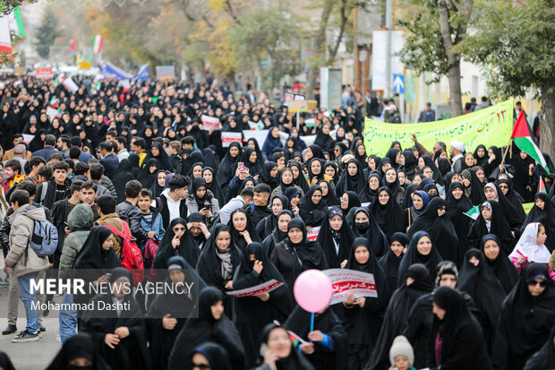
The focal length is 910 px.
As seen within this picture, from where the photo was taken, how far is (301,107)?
18.7 metres

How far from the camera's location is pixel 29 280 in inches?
319

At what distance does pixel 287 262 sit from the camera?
744 cm

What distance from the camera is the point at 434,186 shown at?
10.2 metres

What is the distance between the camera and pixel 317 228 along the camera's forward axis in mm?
9070

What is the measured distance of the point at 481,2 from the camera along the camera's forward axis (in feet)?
50.9

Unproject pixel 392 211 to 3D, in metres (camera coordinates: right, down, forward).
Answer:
(1.22, 0.28, 9.62)

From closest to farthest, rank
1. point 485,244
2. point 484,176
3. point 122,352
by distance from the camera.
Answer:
point 122,352 → point 485,244 → point 484,176

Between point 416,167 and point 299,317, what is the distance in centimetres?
707

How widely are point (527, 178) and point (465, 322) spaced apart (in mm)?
8546

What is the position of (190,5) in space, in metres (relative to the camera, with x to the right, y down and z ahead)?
(-4.57, -9.38, 47.56)

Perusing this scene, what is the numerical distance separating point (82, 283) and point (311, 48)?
30.2 metres

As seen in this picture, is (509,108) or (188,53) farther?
(188,53)

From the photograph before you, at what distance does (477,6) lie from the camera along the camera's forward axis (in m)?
15.9

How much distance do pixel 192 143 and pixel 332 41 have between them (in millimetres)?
27831

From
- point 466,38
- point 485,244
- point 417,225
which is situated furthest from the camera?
point 466,38

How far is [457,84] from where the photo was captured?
61.6 feet

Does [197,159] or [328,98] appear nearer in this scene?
[197,159]

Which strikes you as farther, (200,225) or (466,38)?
(466,38)

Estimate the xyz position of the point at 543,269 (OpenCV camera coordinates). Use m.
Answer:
(1.82, 0.57, 6.20)

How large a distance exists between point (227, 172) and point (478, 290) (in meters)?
7.04

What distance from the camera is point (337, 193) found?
11742 millimetres

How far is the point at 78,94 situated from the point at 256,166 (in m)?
14.1
